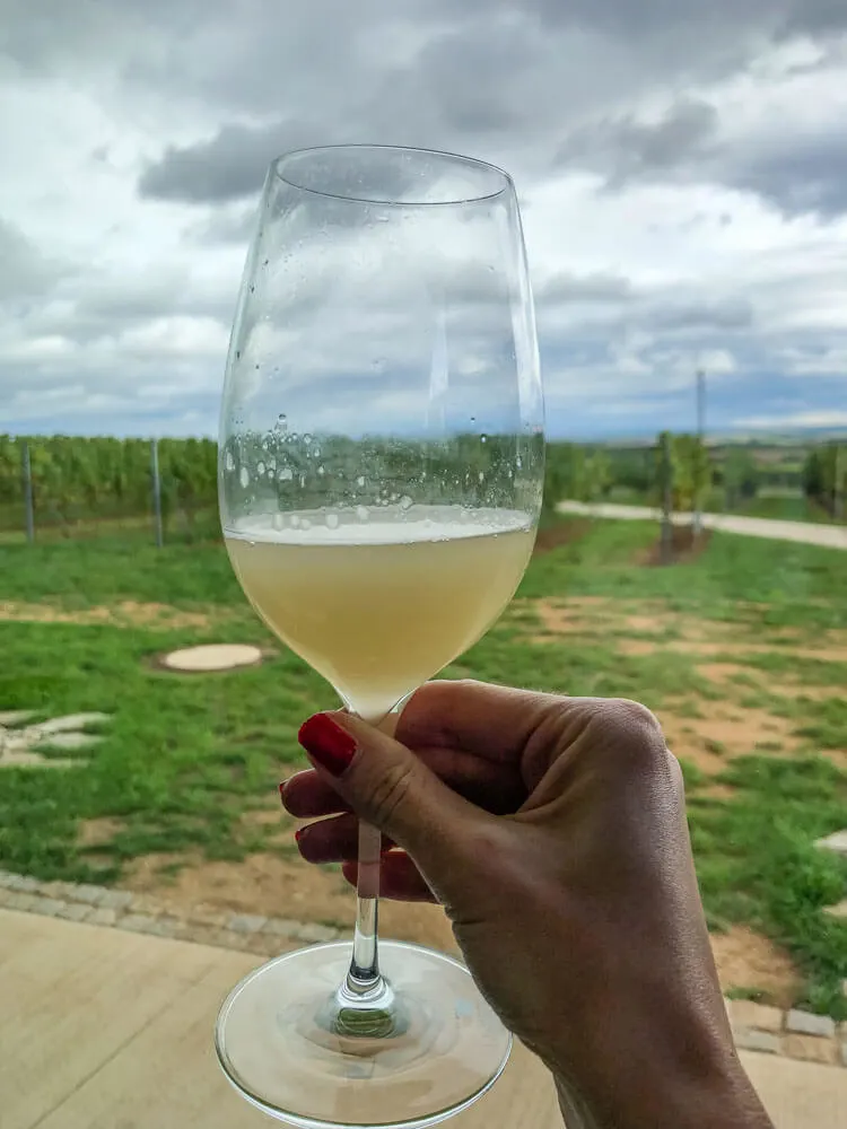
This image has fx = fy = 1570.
Question: Whats the length of the wine glass rim near column 395, row 149
Use centimetres. Roughly is fine. Digits only.
Answer: 6

Question: How much distance separates the camera from the wine glass rim near column 395, row 149 (centimetres)? Roughly is fine. Digits only.
Answer: 39

Question: dist the wine glass rim near column 395, row 149 to the wine glass stem near column 367, row 915 (centimetres)? Roughly is fine. Digits only.
Answer: 20

